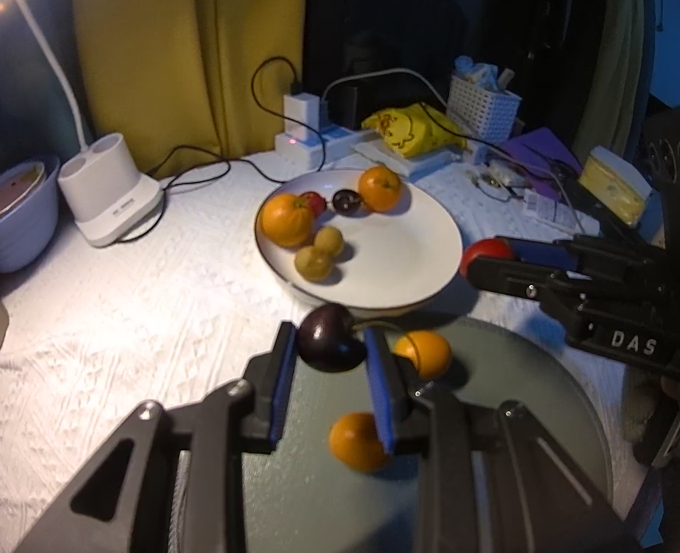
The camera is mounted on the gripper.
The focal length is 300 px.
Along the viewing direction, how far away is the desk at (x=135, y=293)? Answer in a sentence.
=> From where the picture was taken, the desk at (x=135, y=293) is about 20.8cm away.
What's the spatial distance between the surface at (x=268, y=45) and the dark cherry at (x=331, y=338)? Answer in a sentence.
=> The direct distance between the surface at (x=268, y=45) and the dark cherry at (x=331, y=338) works out to 33.5cm.
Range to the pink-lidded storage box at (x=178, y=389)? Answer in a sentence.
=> I don't see any pink-lidded storage box in this image.
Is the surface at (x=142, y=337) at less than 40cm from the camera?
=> Yes
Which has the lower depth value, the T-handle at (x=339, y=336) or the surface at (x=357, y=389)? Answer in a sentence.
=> I can't see the T-handle here.
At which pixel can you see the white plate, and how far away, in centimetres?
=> (x=430, y=254), 26.1cm
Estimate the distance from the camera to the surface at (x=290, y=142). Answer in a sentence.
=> The distance from the camera to the surface at (x=290, y=142) is 35.6cm.
